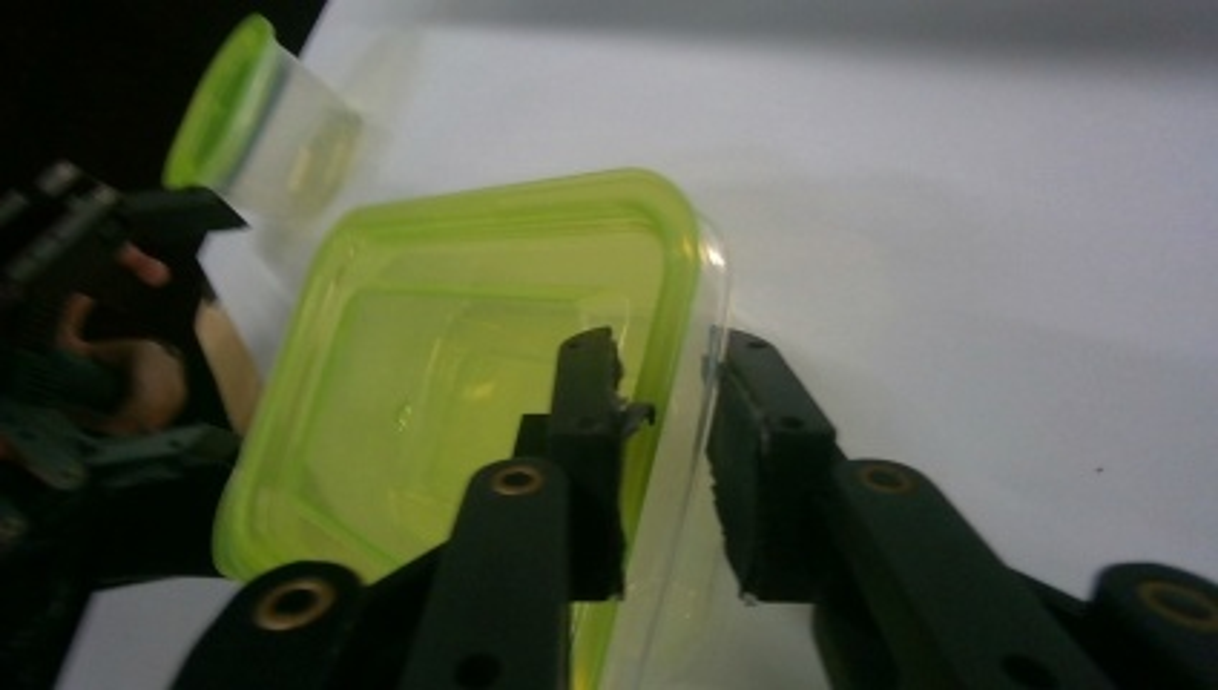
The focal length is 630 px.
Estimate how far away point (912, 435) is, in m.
0.121
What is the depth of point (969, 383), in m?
0.117
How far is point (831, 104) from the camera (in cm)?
15.4
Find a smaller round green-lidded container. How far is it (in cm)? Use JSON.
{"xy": [265, 122], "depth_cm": 30.0}
